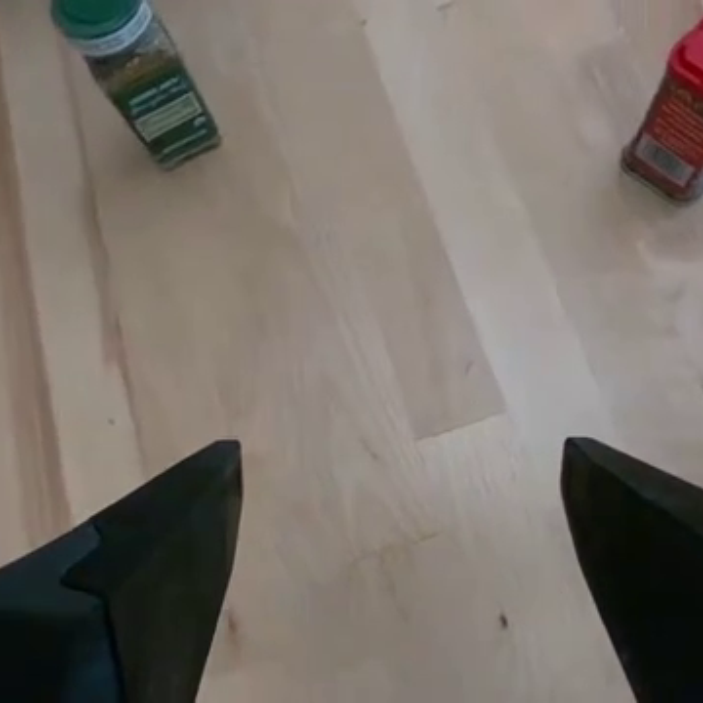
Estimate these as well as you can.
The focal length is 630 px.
Tell me how far the end effector's fingertips are from the green-lidded spice jar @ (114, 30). In centimeters, please.
Answer:
27 cm
